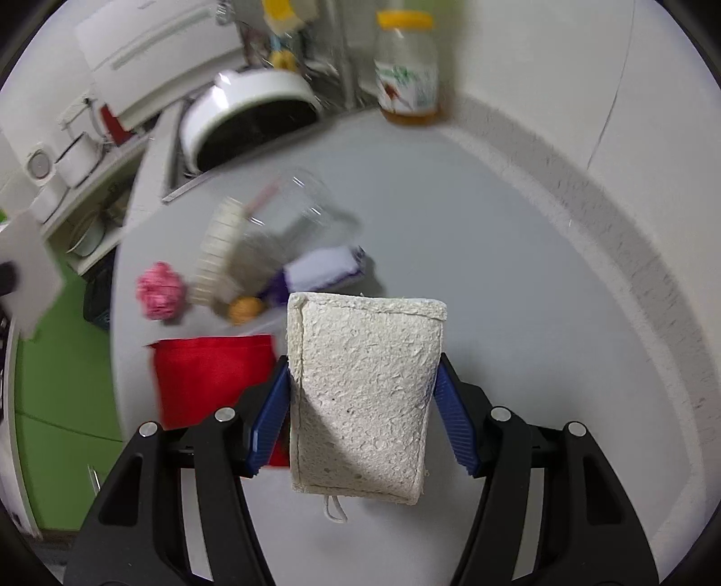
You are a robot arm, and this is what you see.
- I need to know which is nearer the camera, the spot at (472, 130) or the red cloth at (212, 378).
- the red cloth at (212, 378)
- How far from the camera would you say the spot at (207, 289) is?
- 184 mm
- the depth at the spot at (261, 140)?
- 367 mm
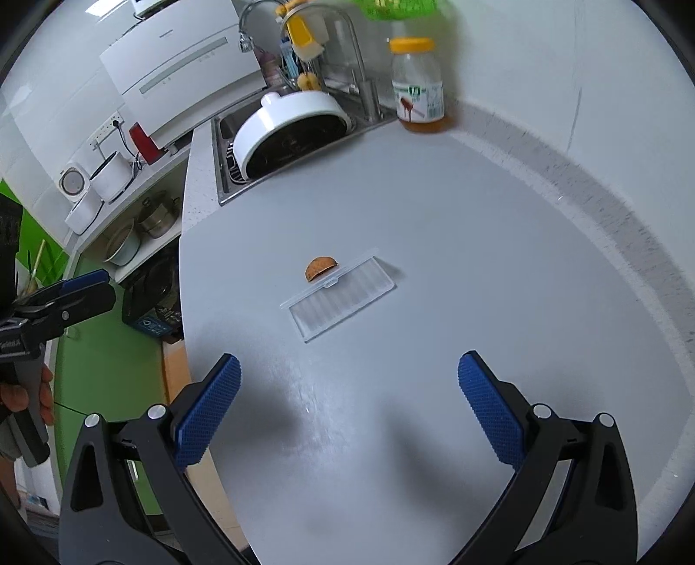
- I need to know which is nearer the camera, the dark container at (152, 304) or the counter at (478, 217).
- the counter
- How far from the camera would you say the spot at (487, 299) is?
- 235 mm
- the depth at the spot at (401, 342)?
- 236 mm
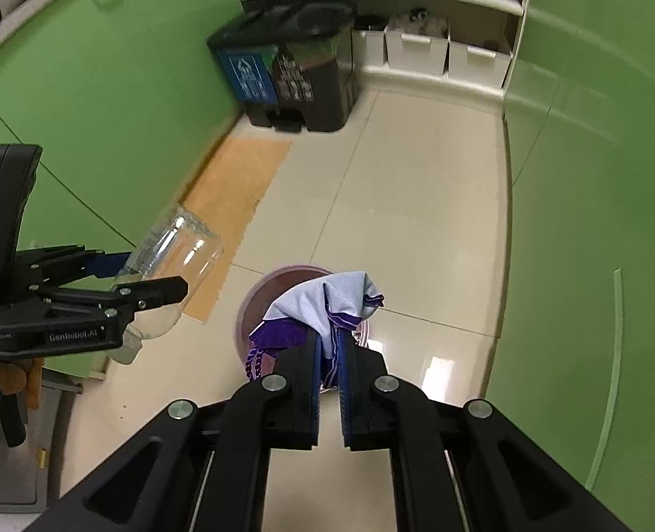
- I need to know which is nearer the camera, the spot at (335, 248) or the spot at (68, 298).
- the spot at (68, 298)
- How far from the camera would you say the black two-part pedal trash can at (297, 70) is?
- 684 mm
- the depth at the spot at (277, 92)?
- 783 mm
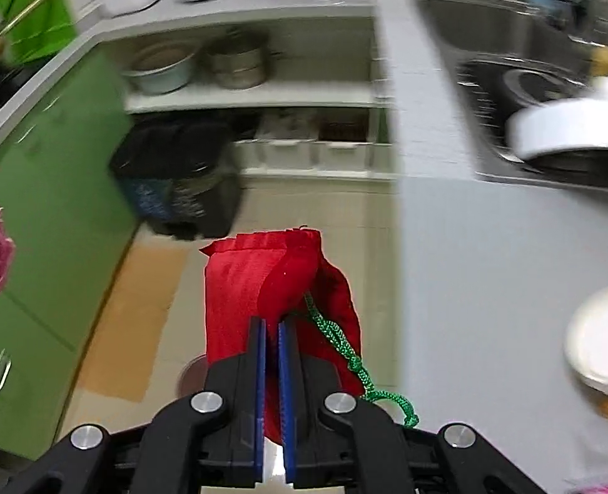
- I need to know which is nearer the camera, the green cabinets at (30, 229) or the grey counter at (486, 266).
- the grey counter
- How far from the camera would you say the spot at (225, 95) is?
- 1297 mm
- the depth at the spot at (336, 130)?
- 1468 mm
